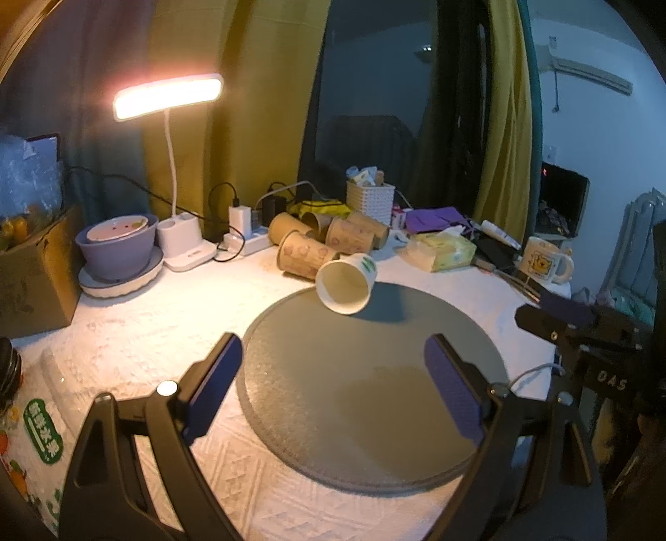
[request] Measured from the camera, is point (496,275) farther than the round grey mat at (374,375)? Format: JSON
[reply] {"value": true}
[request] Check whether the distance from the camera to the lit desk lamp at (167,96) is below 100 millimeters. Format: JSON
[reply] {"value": false}
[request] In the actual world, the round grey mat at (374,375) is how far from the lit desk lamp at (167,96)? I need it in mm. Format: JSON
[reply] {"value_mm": 416}
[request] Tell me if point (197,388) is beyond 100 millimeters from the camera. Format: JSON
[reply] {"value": false}
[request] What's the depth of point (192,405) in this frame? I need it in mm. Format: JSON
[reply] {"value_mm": 64}
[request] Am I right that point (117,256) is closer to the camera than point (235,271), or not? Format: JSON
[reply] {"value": true}
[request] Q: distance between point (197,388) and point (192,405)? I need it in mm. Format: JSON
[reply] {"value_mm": 8}
